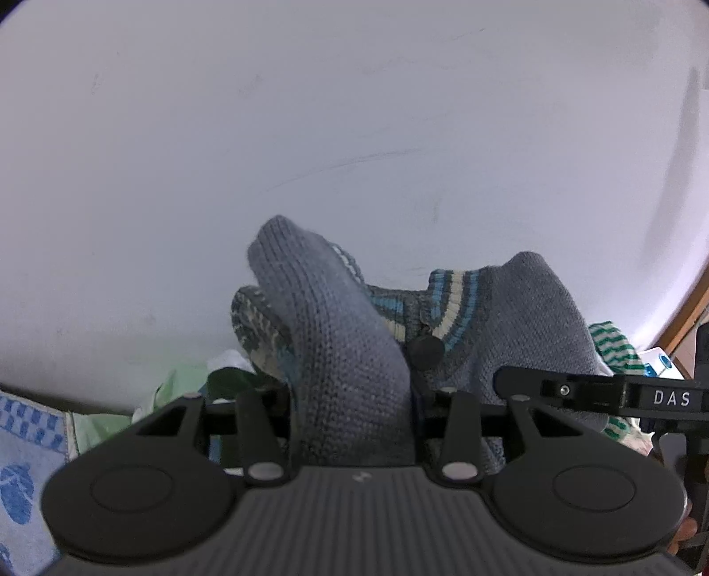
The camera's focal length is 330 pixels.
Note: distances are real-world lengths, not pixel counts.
If I drew a straight line from the spot at pixel <571, 152> to the spot at pixel <586, 307>, how long would it be? Reply in plain English. Answer: The direct distance between the spot at pixel <571, 152> and the spot at pixel <586, 307> works out to 36.8cm.
Tell me if the spot at pixel <586, 307> is nearer to the camera than 30cm. Answer: No.
how far between the spot at pixel <373, 35> and the spot at pixel <488, 153>
Reply in plain English. Answer: The spot at pixel <373, 35> and the spot at pixel <488, 153> are 16.9cm apart.
Which one's further back, the spot at pixel <231, 197> or the spot at pixel <373, 35>? Reply in plain English. Answer: Between the spot at pixel <373, 35> and the spot at pixel <231, 197>, the one that lies farther from the camera is the spot at pixel <231, 197>.
Can you estimate how far the spot at pixel <231, 197> is from the spot at pixel <421, 23>? Reply in plain English. Answer: Measured in 3D, the distance from the spot at pixel <421, 23> to the spot at pixel <231, 197> is 22.4cm.
Which is closer to the camera if you compare the spot at pixel <571, 152> and the spot at pixel <421, 23>? Reply in plain English. Answer: Out of the spot at pixel <571, 152> and the spot at pixel <421, 23>, closest to the camera is the spot at pixel <421, 23>.
In this picture, how far from the camera is the spot at pixel <488, 153>? Reply in plain English. Answer: The spot at pixel <488, 153> is at a depth of 30.4cm.
Does the spot at pixel <492, 70> fall at a range of less than 40cm from the camera? Answer: Yes.
